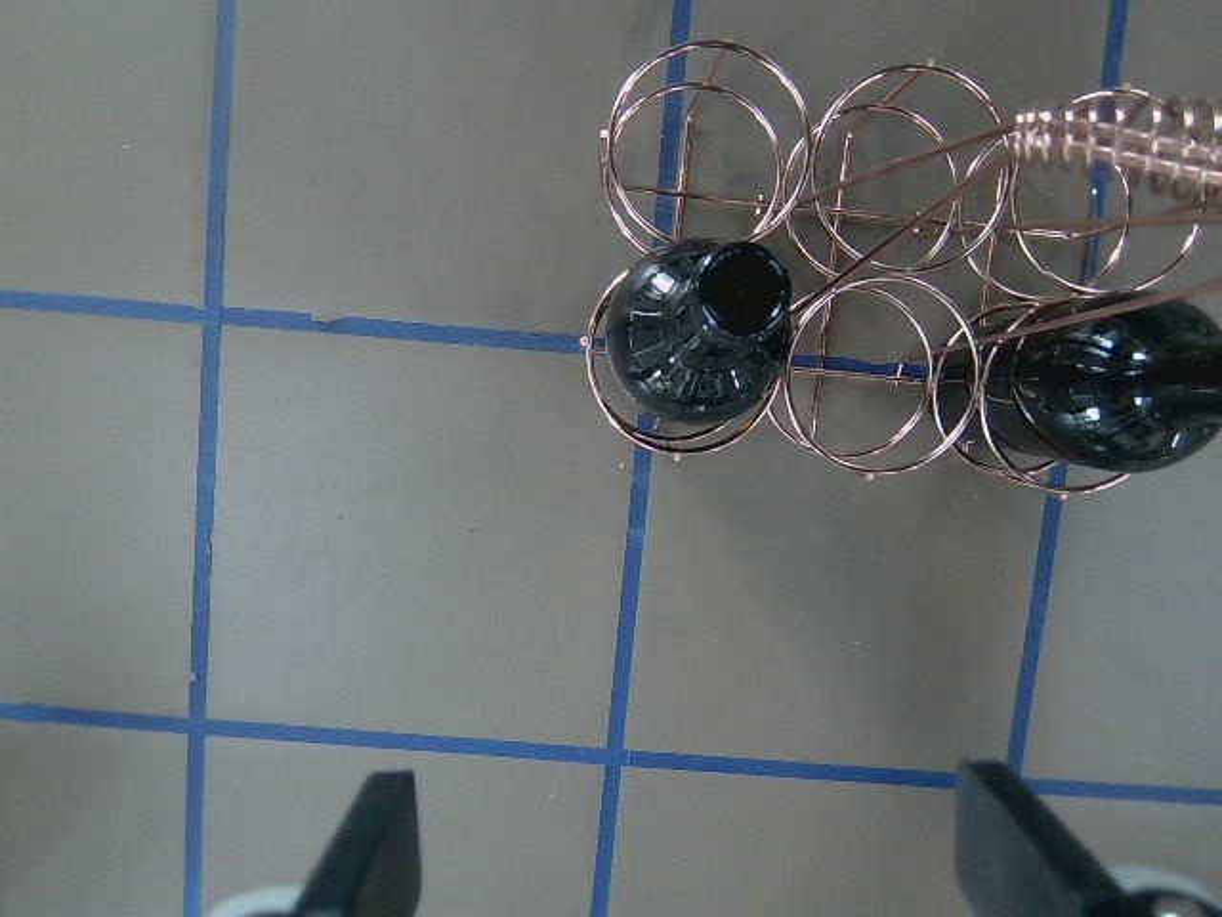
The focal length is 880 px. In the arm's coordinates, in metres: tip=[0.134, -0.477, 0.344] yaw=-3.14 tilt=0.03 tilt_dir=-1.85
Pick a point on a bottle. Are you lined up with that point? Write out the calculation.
Bottle: at (697, 314)
Spot straight below the gripper: (633, 520)
Gap right in the image ≈ 0.012 m
Gap up in the image ≈ 0.093 m
Image right, in the arm's axes = (cos(yaw), sin(yaw)) = (cos(-3.14), sin(-3.14)) = (-1.000, -0.002)
Image up, in the arm's axes = (-sin(yaw), cos(yaw)) = (0.002, -1.000)
Move = gap right * image right + gap up * image up = 0.012 * (-1.000, -0.002) + 0.093 * (0.002, -1.000) = (-0.012, -0.093) m
Target = tip + move = (0.134, -0.477) + (-0.012, -0.093) = (0.122, -0.570) m
Length of the move = sqrt((-0.012)^2 + (-0.093)^2) = 0.094 m
Lined up (within 0.02 m)? 0.094 >= 0.02, so no
